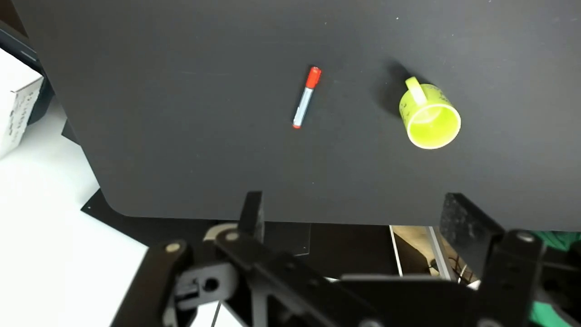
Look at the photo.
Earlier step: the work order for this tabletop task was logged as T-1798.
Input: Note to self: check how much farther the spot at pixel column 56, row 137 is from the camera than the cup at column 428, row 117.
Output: About 56.5 cm.
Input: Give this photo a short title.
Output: Marker and mug on dark table
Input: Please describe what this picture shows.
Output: A robot gripper is seen over a dark tabletop that holds a red and white marker and a yellow-green mug.
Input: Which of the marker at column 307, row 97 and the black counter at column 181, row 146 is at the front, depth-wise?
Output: The marker.
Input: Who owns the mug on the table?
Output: Can't tell from the photo.
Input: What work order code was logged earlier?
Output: The work order was logged as T-1798.
